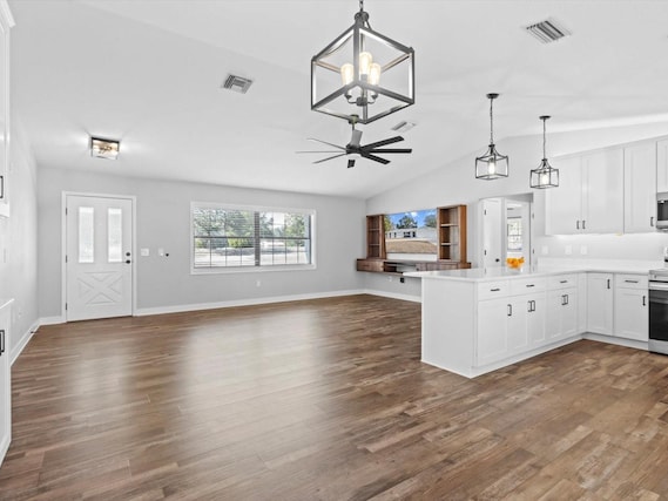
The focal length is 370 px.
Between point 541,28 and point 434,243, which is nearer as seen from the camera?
point 541,28

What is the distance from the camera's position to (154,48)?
10.6 feet

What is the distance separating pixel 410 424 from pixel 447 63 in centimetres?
318

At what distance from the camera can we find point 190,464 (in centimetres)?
211

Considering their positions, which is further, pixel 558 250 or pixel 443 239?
pixel 443 239

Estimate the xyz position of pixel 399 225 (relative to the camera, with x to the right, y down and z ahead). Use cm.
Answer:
(152, -57, 869)

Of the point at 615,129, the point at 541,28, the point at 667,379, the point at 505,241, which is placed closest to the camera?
the point at 541,28

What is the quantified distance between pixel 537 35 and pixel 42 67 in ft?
13.9

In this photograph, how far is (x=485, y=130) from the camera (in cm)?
595

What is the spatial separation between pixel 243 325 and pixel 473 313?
352cm

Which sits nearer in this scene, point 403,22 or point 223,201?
point 403,22

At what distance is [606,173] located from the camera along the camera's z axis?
496cm

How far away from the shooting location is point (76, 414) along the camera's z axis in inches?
107

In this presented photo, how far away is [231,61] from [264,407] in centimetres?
314

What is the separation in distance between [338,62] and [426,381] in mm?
3023

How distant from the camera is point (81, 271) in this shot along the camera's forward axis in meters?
6.10

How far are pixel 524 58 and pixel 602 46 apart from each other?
22.6 inches

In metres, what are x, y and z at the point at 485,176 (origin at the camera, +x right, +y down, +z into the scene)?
(1.70, -0.83, 4.23)

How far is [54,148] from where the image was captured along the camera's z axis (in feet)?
16.8

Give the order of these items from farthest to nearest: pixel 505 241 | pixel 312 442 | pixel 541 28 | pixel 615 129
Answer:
pixel 505 241 > pixel 615 129 > pixel 541 28 > pixel 312 442

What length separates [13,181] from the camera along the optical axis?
3.99 metres

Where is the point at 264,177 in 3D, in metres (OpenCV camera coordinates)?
(-1.32, -1.39, 7.11)

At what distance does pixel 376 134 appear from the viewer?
222 inches
